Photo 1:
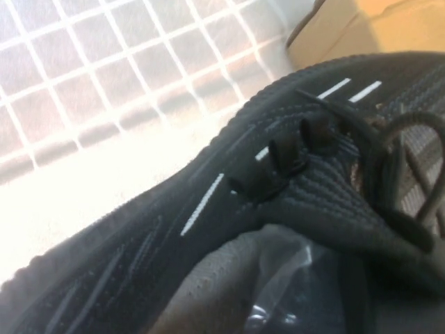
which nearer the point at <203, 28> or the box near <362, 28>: the box near <362, 28>
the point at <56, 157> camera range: 37.9 centimeters
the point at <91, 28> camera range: 40.7 centimeters
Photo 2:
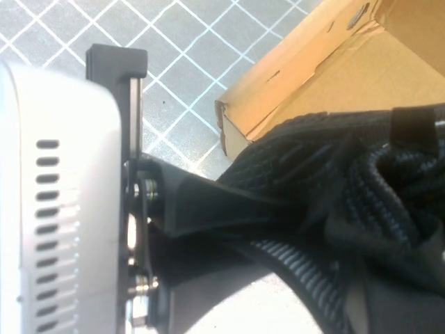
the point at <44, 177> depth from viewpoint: 6.2 centimeters
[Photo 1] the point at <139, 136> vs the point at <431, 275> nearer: the point at <431, 275>
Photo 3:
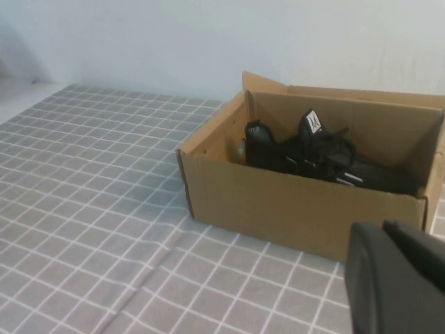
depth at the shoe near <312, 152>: 62.2 centimeters
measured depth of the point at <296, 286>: 52.1 centimeters
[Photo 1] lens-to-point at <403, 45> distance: 45.4 centimeters
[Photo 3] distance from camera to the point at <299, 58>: 85.8 centimeters
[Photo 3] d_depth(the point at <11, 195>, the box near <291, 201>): 26.4 centimeters
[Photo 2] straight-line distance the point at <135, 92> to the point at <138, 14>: 34.6 centimeters
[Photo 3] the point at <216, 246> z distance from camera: 59.9 centimeters
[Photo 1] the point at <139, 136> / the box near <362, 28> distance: 21.2 centimeters
